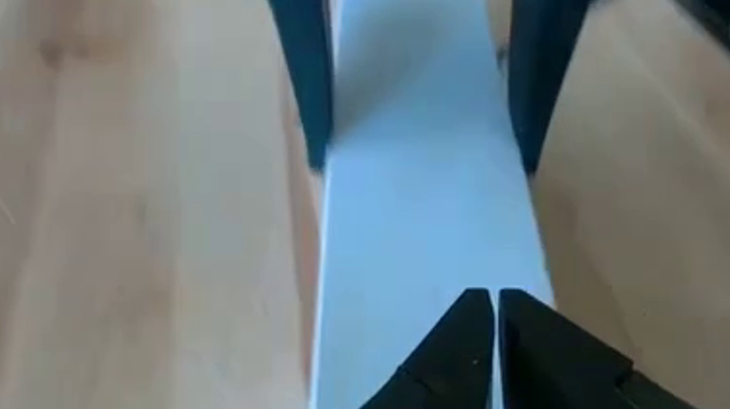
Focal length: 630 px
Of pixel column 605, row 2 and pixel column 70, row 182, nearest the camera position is pixel column 70, row 182.
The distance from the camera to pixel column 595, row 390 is 2.6 inches.
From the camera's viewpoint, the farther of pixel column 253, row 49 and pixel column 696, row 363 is pixel column 253, row 49.
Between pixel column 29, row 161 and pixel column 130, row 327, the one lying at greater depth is pixel column 29, row 161.
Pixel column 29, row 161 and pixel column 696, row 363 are 9.4 inches apart.
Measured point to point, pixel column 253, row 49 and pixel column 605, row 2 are 8.2 inches apart.
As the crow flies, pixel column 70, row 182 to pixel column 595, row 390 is 8.3 inches.
